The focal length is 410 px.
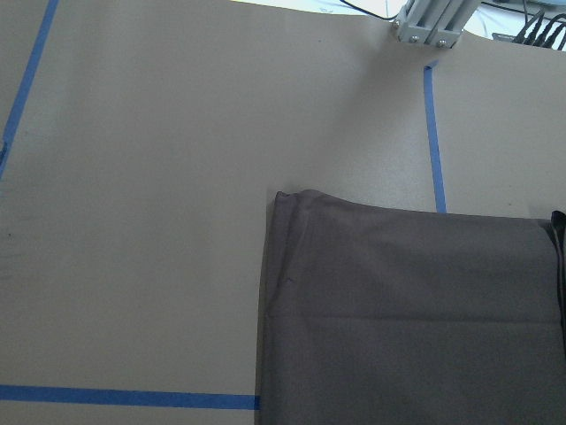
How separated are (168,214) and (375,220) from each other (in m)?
0.19

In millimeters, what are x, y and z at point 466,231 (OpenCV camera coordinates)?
(173, 16, 388)

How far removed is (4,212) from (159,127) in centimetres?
14.6

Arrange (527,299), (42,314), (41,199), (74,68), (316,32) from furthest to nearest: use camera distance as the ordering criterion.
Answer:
1. (316,32)
2. (74,68)
3. (527,299)
4. (41,199)
5. (42,314)

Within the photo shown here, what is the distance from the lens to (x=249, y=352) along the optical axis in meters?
0.32

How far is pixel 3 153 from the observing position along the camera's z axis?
0.35 metres

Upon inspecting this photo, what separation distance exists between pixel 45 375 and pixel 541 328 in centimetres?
40.5

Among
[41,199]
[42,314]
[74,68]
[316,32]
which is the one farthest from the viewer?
[316,32]

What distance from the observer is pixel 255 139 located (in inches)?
15.51

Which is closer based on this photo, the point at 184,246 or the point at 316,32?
the point at 184,246

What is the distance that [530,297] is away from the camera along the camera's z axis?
370 millimetres

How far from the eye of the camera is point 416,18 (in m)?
0.43

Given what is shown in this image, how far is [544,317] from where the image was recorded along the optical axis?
0.36m

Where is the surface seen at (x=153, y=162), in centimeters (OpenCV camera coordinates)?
(-11.7, -4.7, 37.0)

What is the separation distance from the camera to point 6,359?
0.976ft

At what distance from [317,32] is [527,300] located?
342 millimetres

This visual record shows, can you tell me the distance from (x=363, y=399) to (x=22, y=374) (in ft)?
0.83

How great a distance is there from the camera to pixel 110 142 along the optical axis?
14.61 inches

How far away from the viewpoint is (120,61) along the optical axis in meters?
0.40

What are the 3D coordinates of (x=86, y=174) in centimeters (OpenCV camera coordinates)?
(-17.1, -3.5, 35.7)

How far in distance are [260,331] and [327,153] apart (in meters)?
0.18

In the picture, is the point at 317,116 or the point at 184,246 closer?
the point at 184,246
